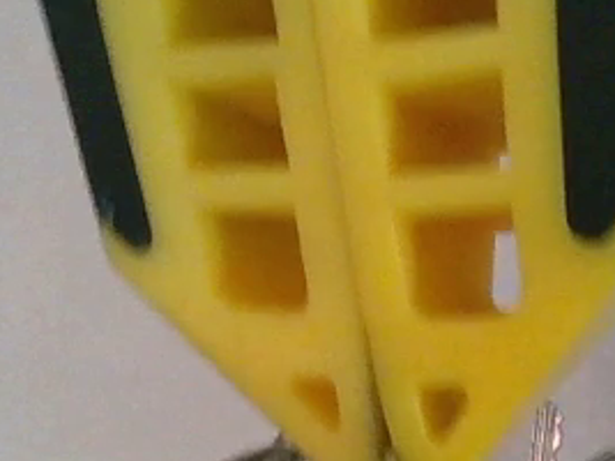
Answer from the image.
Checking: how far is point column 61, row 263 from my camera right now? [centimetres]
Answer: 34.1 centimetres
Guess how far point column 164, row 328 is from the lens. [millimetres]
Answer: 309 millimetres
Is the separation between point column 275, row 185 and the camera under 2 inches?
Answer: no
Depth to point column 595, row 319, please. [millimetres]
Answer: 73 millimetres
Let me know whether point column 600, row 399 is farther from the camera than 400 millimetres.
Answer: no
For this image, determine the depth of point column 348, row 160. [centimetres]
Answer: 7.9 centimetres
